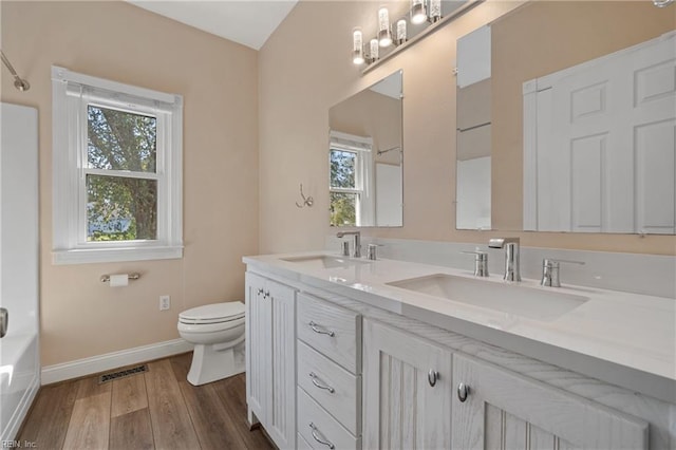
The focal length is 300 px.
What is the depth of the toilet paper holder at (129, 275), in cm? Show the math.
Endpoints: (99, 278), (141, 276)
Actual size ≈ 31.2 cm
Size in the image = √((141 − 99)² + (278 − 276)²) = 42 px
Distance = focal length × actual size / size in the image = 300 × 31.2 / 42 = 222.9 cm
